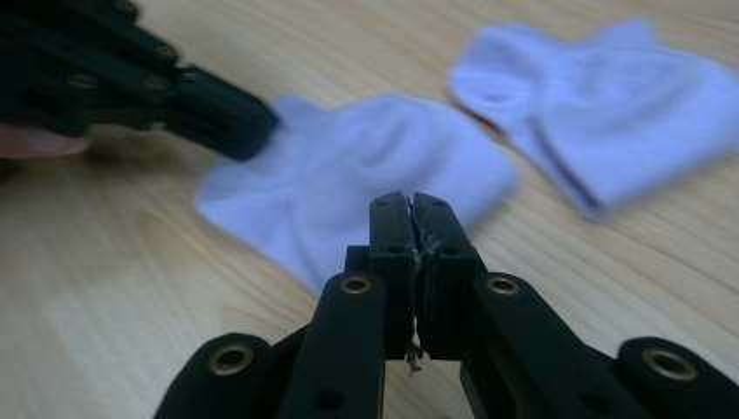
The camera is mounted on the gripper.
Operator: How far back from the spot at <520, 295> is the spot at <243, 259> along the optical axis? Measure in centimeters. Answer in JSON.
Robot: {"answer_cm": 7.9}
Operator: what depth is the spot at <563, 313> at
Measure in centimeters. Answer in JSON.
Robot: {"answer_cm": 13.2}
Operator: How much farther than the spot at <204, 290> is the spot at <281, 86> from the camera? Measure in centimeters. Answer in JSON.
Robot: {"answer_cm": 5.3}
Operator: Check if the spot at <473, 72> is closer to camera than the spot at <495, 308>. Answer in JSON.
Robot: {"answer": false}
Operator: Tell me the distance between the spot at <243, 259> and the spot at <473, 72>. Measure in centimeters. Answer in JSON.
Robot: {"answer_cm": 13.8}
